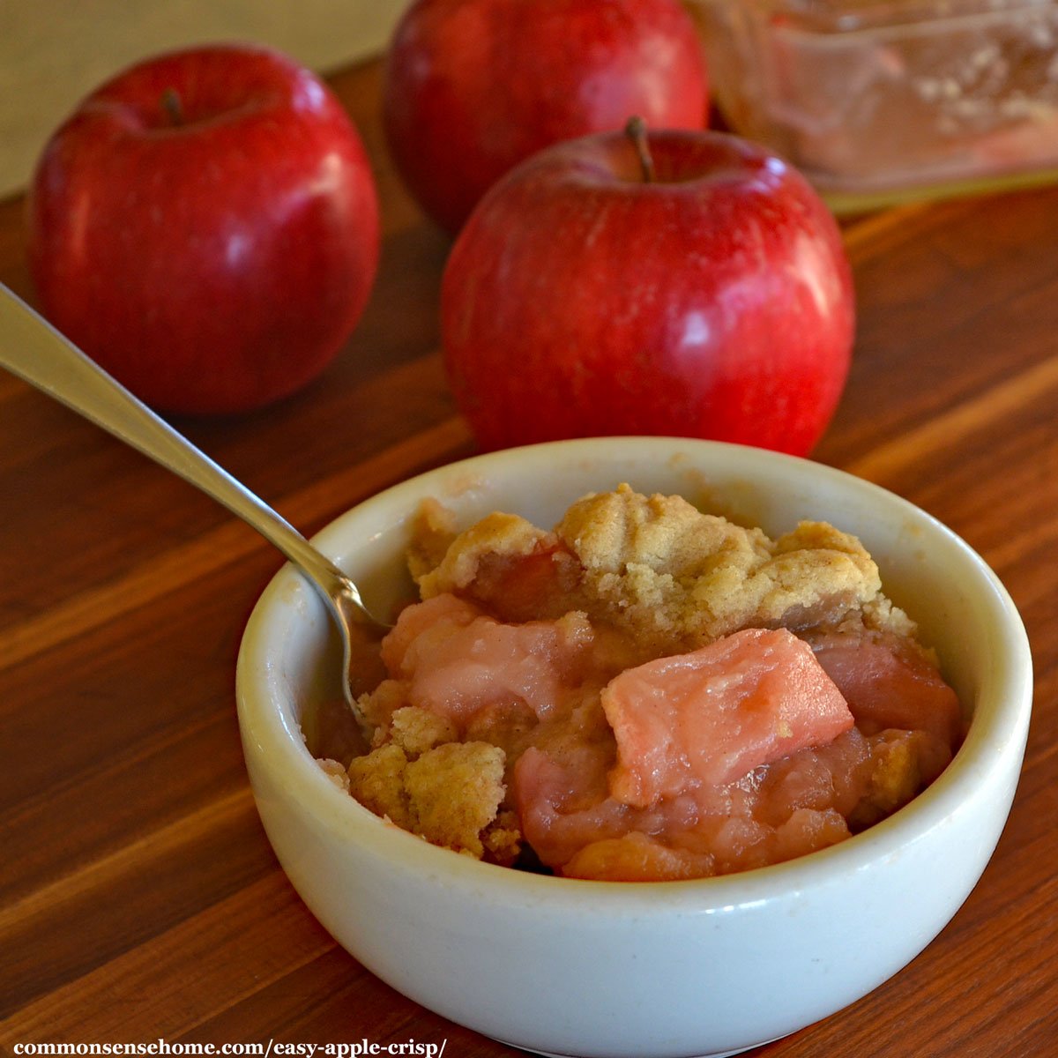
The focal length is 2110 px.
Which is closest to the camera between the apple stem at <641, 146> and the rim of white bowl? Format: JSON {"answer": "rim of white bowl"}
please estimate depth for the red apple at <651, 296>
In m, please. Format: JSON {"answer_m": 0.416}
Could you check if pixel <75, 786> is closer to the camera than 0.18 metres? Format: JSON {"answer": false}
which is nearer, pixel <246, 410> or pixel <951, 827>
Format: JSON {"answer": "pixel <951, 827>"}
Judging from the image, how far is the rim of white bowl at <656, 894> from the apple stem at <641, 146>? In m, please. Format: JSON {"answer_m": 0.194}
